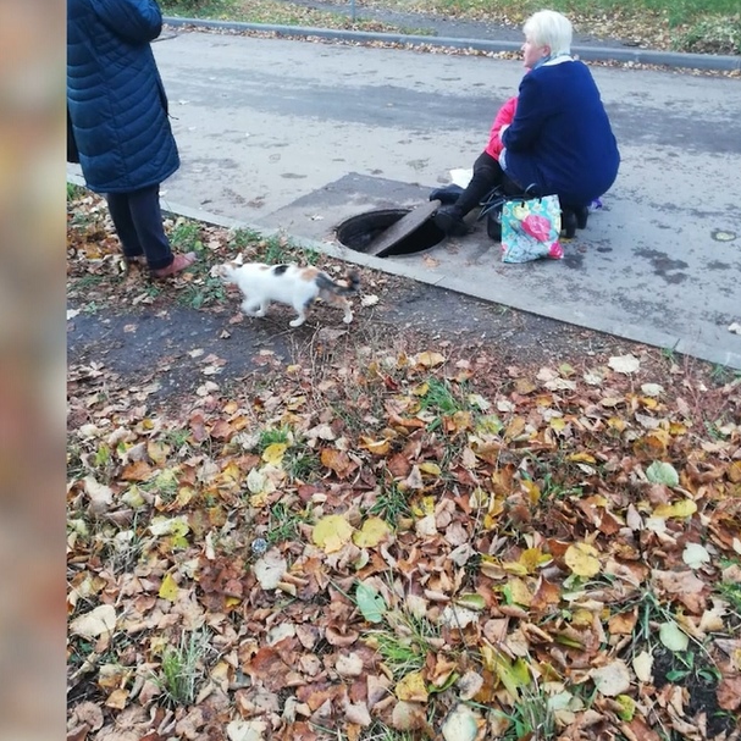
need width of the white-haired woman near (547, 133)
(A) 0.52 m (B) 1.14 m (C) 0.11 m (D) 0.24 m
A
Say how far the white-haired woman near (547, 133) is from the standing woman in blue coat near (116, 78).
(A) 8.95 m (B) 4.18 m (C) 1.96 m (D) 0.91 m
C
